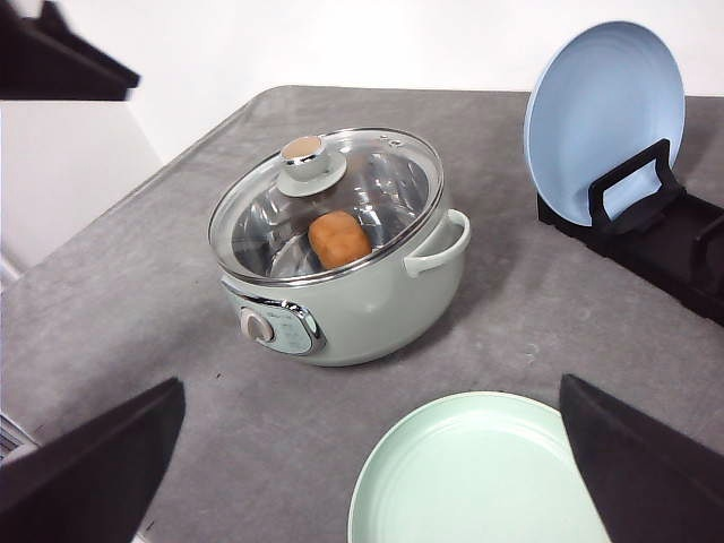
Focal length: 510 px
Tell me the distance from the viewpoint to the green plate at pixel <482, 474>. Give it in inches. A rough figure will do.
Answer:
16 in or so.
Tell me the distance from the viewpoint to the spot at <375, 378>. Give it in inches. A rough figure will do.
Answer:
20 in or so.
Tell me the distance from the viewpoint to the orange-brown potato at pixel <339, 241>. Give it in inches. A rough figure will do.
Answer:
20 in or so.
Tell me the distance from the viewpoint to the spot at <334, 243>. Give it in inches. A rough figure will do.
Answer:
20 in or so.
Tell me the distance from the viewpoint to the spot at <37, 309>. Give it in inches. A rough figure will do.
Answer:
29 in or so.
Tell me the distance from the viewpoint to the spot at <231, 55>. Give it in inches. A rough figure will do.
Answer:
45 in or so.
